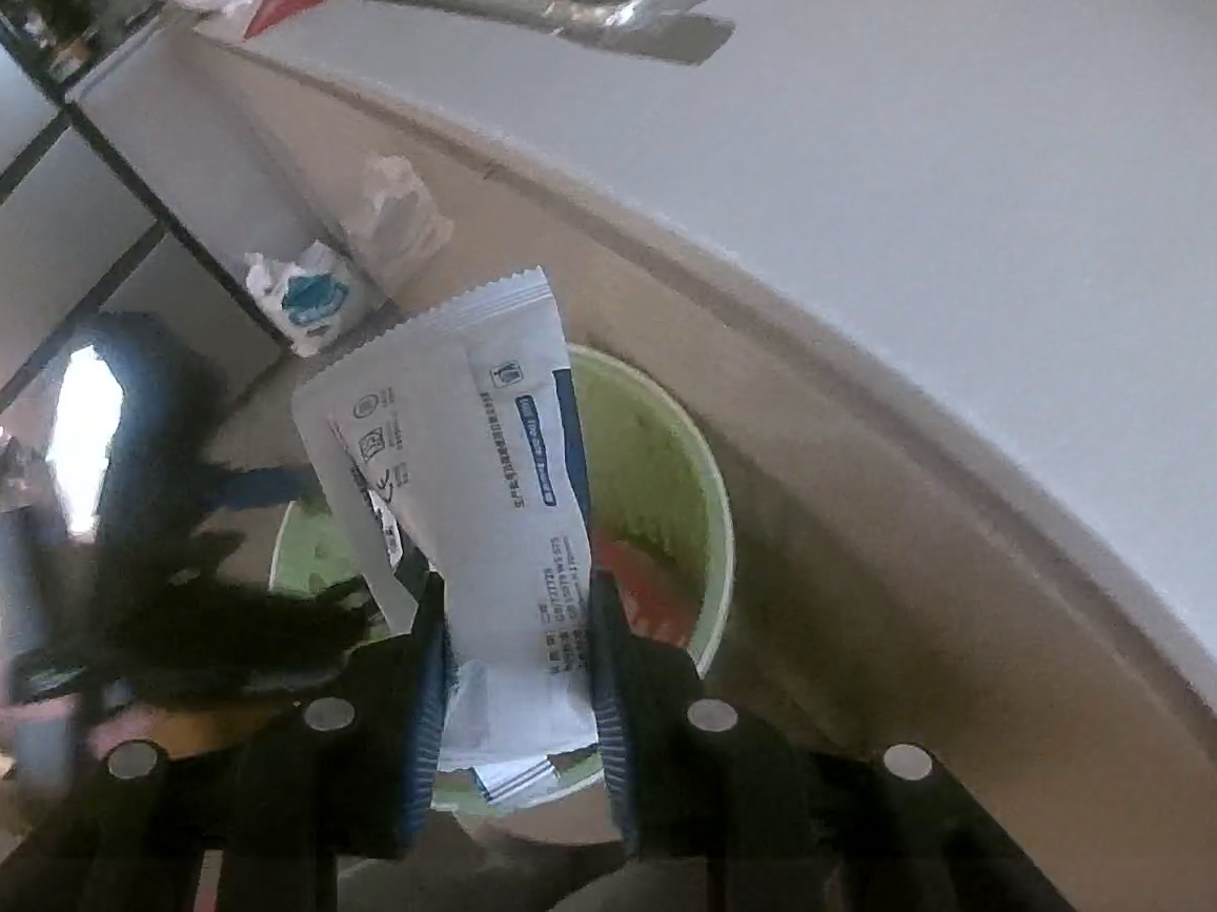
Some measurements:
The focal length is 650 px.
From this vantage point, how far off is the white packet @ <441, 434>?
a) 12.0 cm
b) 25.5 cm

a

